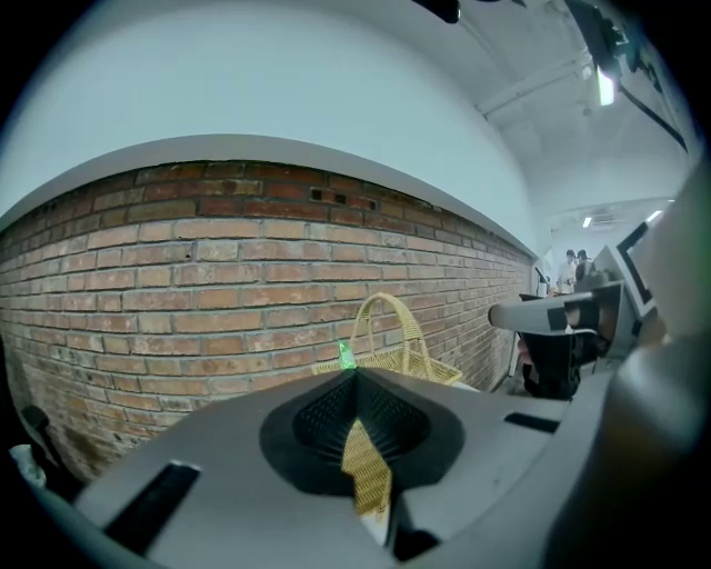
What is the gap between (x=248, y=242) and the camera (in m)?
0.379

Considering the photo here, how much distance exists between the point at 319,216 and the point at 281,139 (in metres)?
0.223

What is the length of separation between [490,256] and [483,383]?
101.2 cm

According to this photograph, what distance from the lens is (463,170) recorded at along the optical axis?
0.585 meters

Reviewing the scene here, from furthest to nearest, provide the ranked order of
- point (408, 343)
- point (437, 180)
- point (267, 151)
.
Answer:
point (437, 180)
point (267, 151)
point (408, 343)

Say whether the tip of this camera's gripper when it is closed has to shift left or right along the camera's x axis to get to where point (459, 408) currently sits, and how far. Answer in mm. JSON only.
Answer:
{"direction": "right", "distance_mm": 33}

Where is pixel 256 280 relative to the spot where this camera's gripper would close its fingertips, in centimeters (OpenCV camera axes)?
(-25.5, -6.7, 27.9)

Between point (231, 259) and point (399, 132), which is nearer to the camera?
point (231, 259)

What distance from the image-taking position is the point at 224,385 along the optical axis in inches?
13.43

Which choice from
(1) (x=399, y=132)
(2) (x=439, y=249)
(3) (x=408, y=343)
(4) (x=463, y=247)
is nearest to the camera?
(3) (x=408, y=343)

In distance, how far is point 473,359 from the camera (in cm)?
90.2

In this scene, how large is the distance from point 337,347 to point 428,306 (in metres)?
0.418

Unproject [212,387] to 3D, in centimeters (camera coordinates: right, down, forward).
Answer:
(-37.4, 26.9, 32.5)

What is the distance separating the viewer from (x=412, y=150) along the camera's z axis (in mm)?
438

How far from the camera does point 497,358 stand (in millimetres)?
1149

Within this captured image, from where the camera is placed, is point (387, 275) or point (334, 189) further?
point (387, 275)

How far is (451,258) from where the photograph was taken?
0.752 meters

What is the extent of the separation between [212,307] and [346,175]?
0.551 metres

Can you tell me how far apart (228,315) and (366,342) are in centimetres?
40.8

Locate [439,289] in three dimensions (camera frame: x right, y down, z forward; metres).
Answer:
(0.381, 0.016, 0.704)

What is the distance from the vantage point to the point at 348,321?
1.652ft

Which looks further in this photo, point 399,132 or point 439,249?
point 439,249

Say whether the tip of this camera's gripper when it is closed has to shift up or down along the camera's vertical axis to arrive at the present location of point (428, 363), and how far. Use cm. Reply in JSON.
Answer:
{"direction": "down", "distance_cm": 4.2}

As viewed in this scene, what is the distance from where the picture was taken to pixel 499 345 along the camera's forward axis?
1.151m

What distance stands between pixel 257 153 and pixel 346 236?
32.9cm

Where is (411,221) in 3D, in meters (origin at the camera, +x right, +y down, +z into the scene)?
(0.229, -0.256, 0.626)

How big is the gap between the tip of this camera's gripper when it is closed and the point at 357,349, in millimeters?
434
